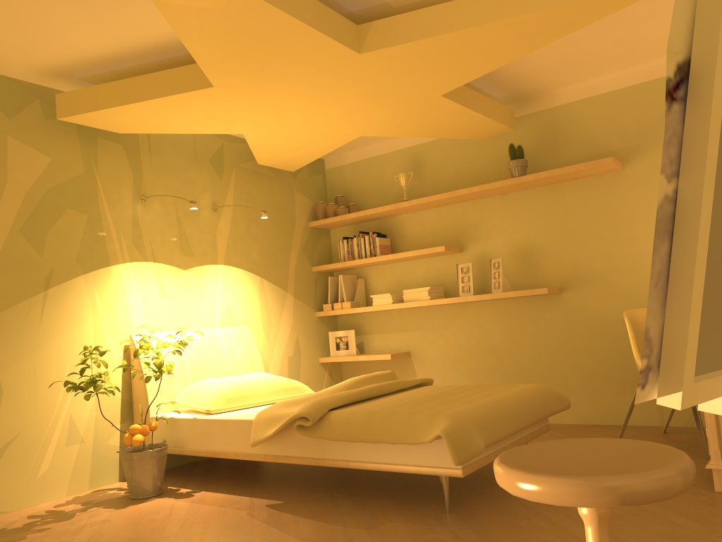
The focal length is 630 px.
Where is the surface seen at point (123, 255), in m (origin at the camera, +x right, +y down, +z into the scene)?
(-1.53, -0.10, 4.03)

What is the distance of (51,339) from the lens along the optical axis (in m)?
3.59

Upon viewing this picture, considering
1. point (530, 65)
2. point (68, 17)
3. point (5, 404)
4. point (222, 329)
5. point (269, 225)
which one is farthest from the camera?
point (269, 225)

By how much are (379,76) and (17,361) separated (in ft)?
8.25

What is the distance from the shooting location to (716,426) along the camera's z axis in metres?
2.65

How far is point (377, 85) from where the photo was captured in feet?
11.5

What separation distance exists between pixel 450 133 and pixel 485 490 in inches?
101

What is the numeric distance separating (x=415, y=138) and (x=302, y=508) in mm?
3331

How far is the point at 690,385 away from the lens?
1.71 ft

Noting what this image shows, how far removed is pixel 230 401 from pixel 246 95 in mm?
1771

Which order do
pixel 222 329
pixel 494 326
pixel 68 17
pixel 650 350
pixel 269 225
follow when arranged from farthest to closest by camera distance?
pixel 269 225 > pixel 494 326 > pixel 222 329 > pixel 68 17 > pixel 650 350

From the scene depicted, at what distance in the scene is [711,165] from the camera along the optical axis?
503mm

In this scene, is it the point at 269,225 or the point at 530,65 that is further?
the point at 269,225

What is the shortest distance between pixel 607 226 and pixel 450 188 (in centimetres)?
128

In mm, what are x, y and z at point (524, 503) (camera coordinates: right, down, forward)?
(710, 1006, 2706)

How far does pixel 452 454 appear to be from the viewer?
2485 millimetres

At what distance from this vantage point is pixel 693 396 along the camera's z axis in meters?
0.53

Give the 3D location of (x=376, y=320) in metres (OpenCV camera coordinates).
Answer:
(0.14, 0.44, 5.48)

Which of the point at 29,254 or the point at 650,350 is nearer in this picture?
the point at 650,350

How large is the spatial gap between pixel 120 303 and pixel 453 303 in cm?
247

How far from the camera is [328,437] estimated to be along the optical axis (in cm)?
288

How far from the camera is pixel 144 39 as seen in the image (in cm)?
326
